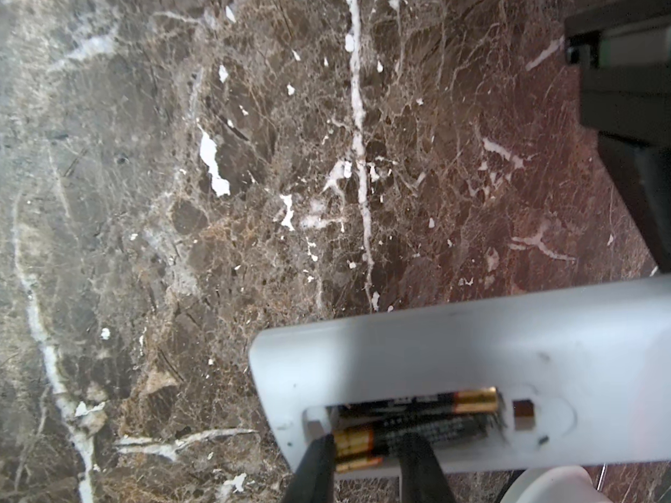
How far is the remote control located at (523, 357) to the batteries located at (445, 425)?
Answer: 2.5 centimetres
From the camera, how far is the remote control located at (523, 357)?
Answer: 7.6 centimetres
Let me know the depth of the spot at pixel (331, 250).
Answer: 22.0 centimetres
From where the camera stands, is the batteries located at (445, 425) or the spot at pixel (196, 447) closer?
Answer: The batteries located at (445, 425)
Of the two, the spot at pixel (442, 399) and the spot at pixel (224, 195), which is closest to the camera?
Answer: The spot at pixel (442, 399)
